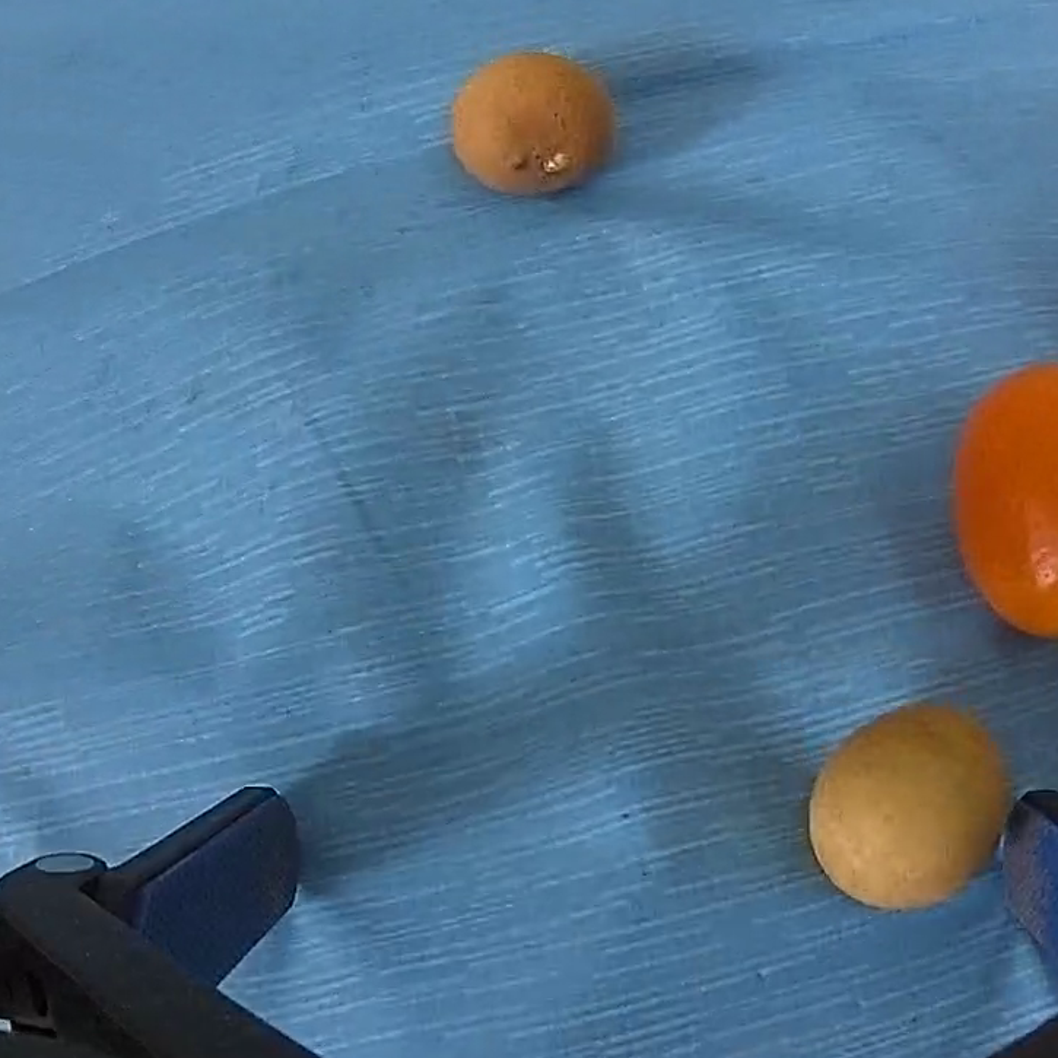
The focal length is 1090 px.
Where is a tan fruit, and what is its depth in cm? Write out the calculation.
Position in the image: (908, 804)
Edges: (815, 857), (1004, 763)
Size in the image = sqrt((1004 - 815)^2 + (857 - 763)^2) = 211 px
True size ≈ 2.7 cm
Distance = focal length * true size / size in the image = 1090 * 2.7 / 211 = 13.9 cm
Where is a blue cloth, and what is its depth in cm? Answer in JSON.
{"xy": [251, 380], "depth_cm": 17.2}
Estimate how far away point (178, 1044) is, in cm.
6.8
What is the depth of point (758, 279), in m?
0.18
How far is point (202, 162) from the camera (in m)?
0.19
